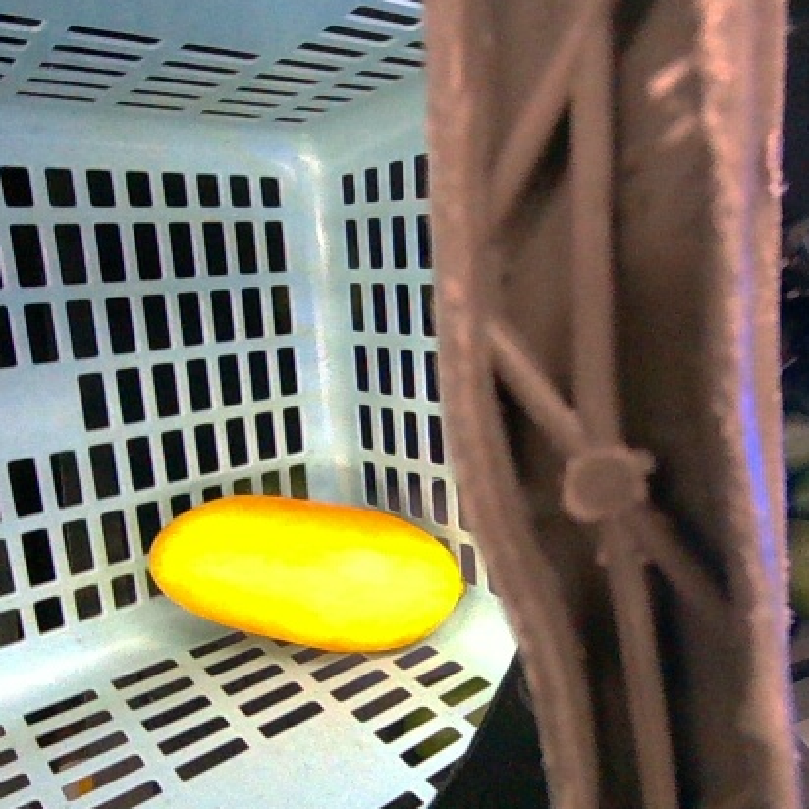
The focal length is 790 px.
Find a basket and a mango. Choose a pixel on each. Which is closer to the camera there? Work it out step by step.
Basket: at (126, 65), depth ≈ 21.9 cm
Mango: at (307, 570), depth ≈ 28.6 cm
Depths: 21.9 < 28.6
Answer: basket
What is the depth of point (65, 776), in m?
0.249
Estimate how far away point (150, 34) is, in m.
0.199
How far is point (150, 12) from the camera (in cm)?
18.7
